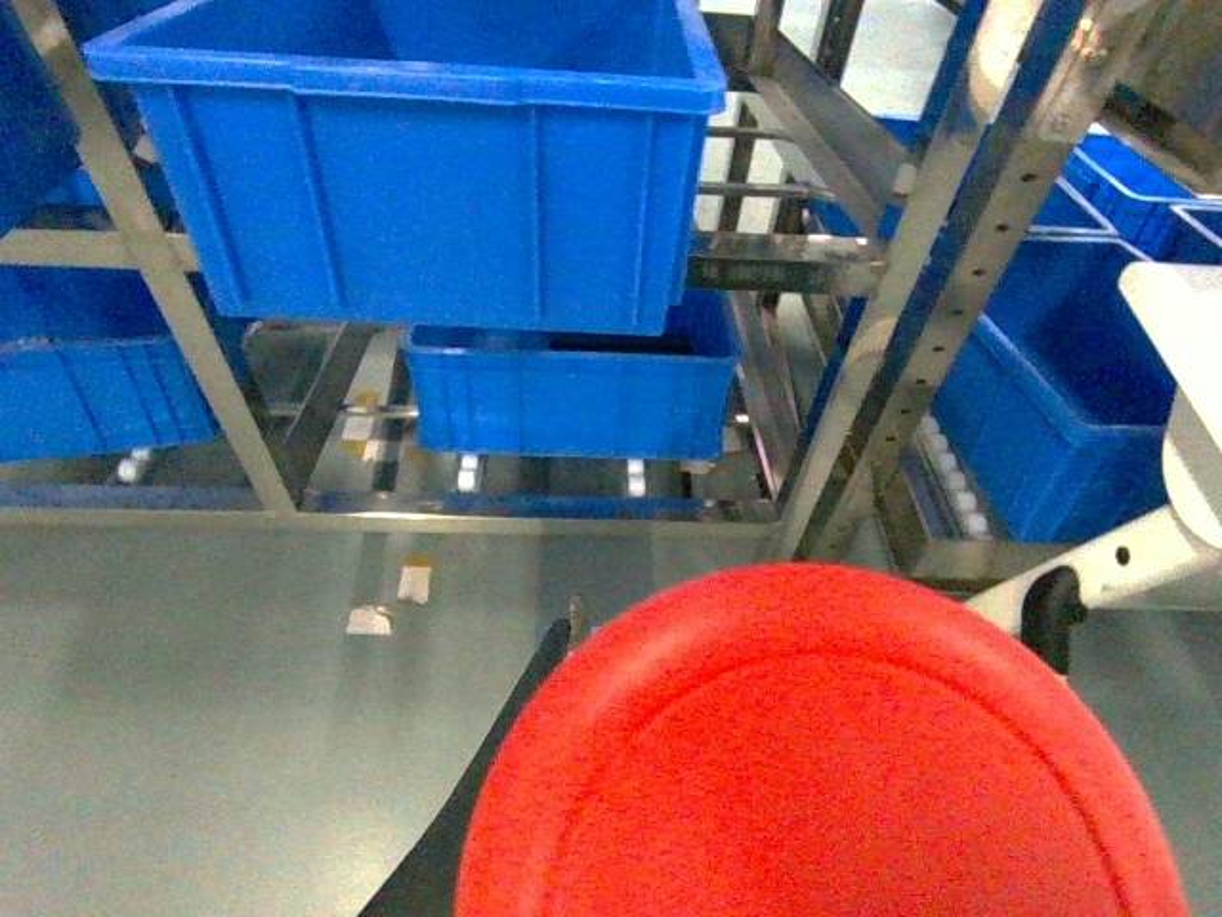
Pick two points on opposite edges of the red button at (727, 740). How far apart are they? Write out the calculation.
Actual size: about 6.9 cm
Opposite edges: (505, 740), (1112, 740)
Size in pixels = 1112 - 505 = 607 px
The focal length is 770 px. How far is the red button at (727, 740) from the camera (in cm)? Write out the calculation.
Distance = focal length * actual size / size in pixels = 770 * 6.9 / 607 = 8.8 cm
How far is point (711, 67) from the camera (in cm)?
46.4
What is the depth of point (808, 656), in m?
0.091
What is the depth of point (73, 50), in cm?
52.9
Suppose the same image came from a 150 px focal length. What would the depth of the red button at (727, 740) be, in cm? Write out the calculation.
Distance = focal length * actual size / size in pixels = 150 * 6.9 / 607 = 1.7 cm
